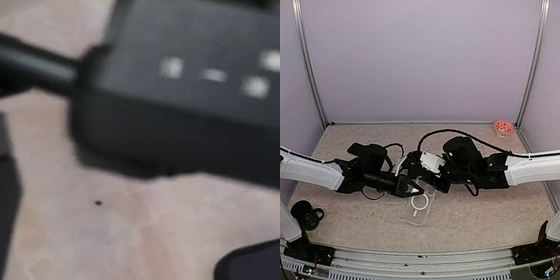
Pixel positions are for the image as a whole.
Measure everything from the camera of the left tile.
Of the spot at <179, 121> and the spot at <137, 216>, the more distant from the viewpoint is the spot at <137, 216>.
From the viewpoint of this photo, the spot at <249, 1> is 0.068 meters away.
In camera coordinates, the spot at <198, 231> has a depth of 0.291 meters.
From where the picture was taken, the spot at <36, 30> is about 0.326 meters away.
From the lens, the spot at <42, 71> is about 0.083 meters away.
